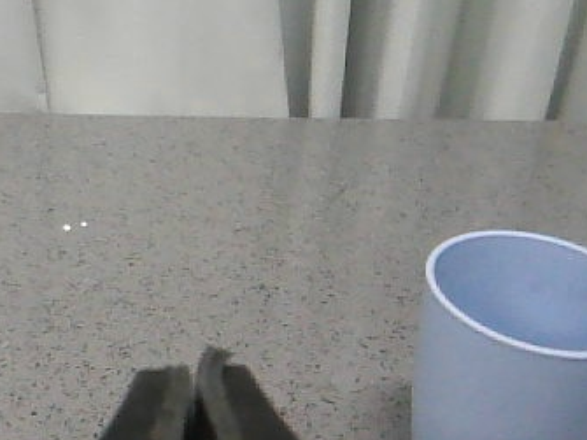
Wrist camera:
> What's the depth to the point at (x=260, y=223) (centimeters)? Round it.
Around 56 centimeters.
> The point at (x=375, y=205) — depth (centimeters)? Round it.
Around 59 centimeters.
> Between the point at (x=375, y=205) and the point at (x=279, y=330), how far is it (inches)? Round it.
Around 6 inches.
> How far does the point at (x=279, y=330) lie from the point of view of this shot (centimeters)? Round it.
Around 46 centimeters.
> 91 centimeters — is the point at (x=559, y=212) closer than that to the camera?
Yes.
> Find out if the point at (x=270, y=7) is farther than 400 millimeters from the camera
Yes.
